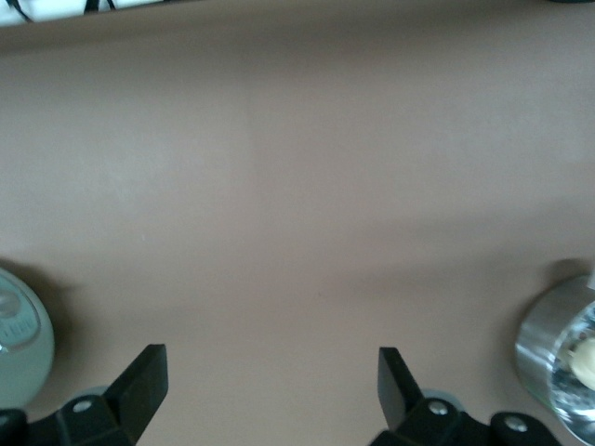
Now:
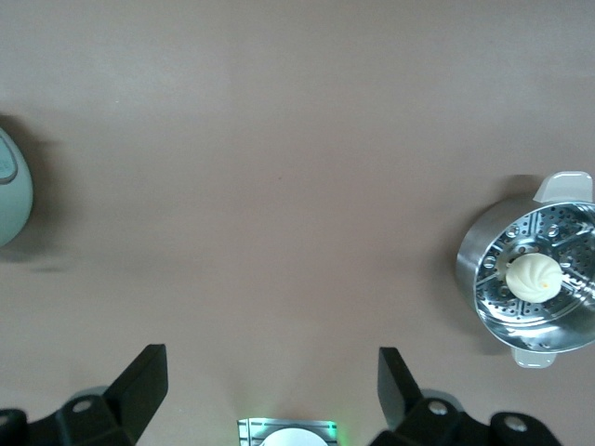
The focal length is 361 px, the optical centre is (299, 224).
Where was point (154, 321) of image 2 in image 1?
out of view
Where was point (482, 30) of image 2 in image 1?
[500, 130]
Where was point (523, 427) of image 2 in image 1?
on the gripper
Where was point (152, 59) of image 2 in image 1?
[177, 193]
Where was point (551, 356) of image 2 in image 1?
out of view
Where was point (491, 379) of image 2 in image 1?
out of view
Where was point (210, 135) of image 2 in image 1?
[243, 259]
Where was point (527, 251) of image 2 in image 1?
[588, 336]
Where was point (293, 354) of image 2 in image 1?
out of view
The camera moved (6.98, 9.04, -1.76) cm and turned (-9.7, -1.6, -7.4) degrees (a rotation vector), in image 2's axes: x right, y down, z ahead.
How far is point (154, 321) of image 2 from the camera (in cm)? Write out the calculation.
In image 1: out of view, so can't triangulate
Estimated depth ≈ 66.2 cm
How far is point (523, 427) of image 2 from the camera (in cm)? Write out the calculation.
In image 1: it moves with the camera, so can't triangulate
Estimated depth ≈ 9.3 cm
